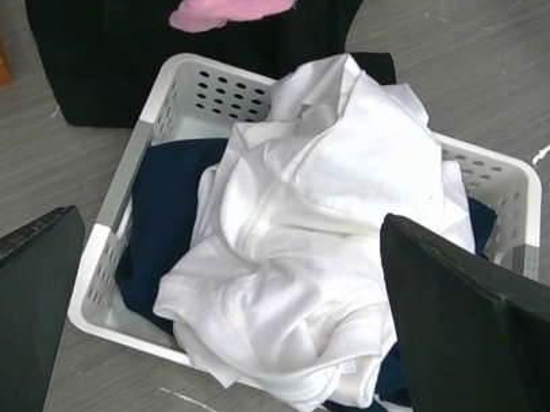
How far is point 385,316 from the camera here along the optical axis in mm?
314

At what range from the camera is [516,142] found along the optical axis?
51.8 centimetres

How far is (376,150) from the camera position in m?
0.310

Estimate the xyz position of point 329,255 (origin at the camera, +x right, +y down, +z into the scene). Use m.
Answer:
(0.031, 0.028, 0.312)

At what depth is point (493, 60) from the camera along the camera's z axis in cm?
54.5

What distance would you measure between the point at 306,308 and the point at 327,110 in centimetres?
11.7

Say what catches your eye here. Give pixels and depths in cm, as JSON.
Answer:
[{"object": "white basket", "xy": [110, 242], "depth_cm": 34.6}, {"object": "white t-shirt", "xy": [319, 228], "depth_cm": 33.0}]

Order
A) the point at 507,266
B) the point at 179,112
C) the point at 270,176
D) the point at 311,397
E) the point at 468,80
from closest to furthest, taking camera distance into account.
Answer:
the point at 311,397 < the point at 270,176 < the point at 507,266 < the point at 179,112 < the point at 468,80

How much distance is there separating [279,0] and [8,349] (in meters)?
0.208

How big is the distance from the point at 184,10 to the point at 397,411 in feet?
0.958

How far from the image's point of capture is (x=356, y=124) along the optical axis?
0.308 meters

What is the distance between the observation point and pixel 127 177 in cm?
34.8

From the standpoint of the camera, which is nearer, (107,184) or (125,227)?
(125,227)

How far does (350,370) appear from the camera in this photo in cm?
30.0

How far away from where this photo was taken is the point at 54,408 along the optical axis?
374 mm

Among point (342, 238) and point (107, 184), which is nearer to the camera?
point (342, 238)

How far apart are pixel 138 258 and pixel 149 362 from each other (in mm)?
86

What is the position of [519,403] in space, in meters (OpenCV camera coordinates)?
(0.036, 0.029, 0.083)
